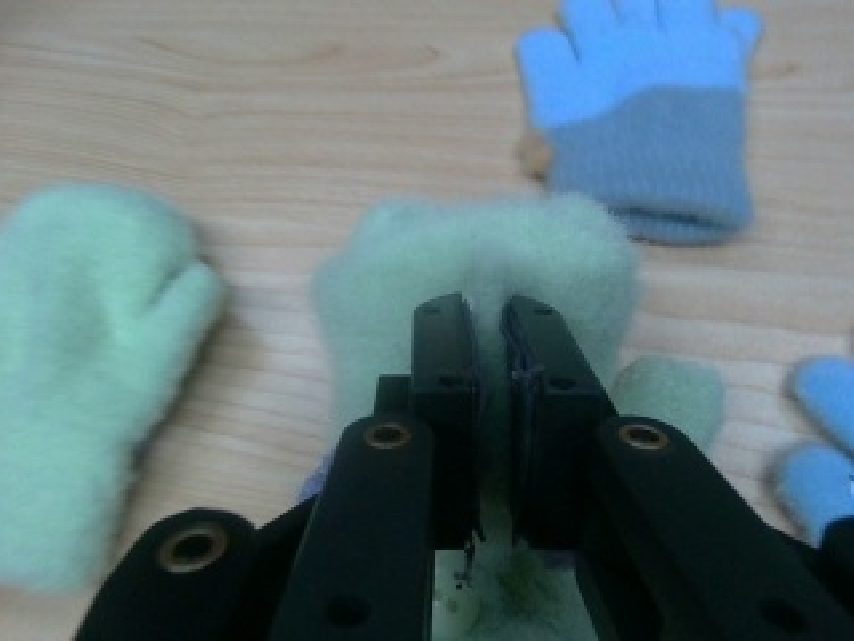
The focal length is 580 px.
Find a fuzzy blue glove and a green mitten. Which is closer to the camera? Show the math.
Fuzzy blue glove: at (633, 73), depth: about 20.3 cm
Green mitten: at (100, 295), depth: about 16.2 cm
Depths: 16.2 < 20.3
Closer: green mitten
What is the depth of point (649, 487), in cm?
6.1
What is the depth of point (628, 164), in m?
0.17
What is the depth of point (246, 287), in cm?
18.7
